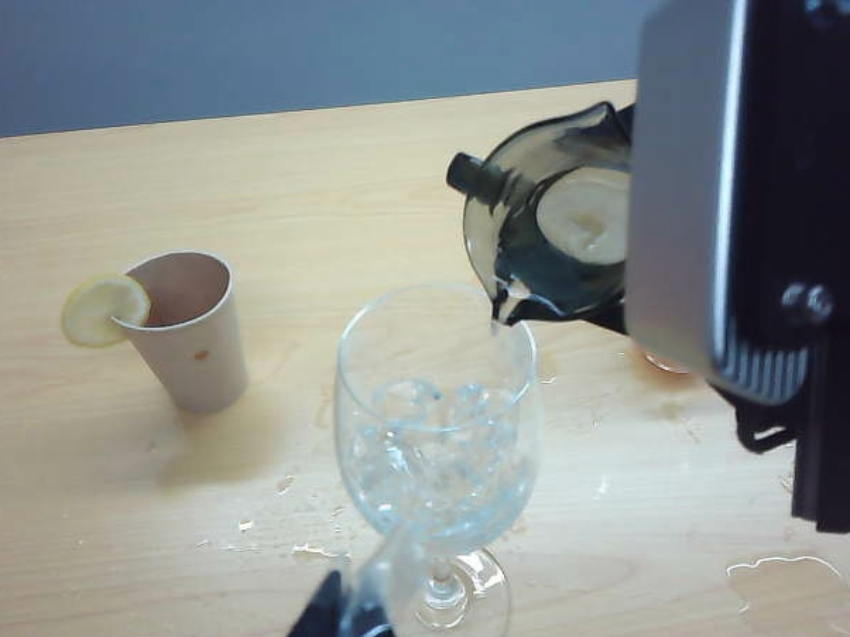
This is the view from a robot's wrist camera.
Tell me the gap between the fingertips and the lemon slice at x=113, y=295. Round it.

34 centimeters

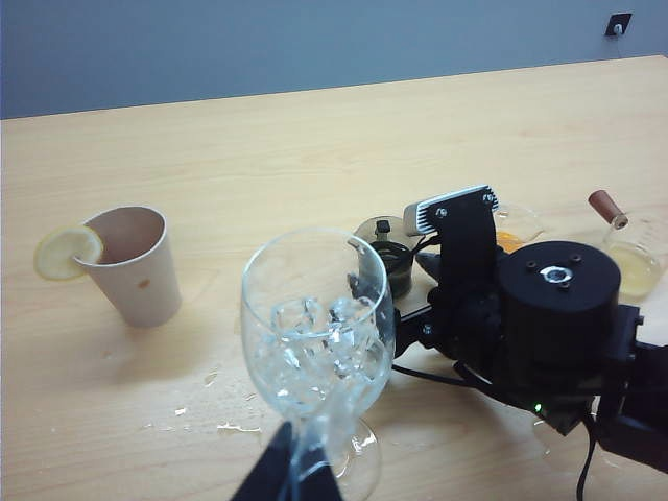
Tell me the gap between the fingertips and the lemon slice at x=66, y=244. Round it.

34 centimeters

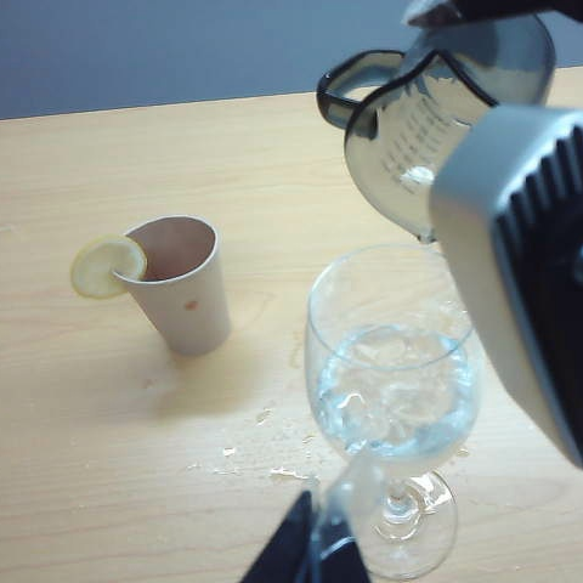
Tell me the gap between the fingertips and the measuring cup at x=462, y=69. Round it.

13 centimeters

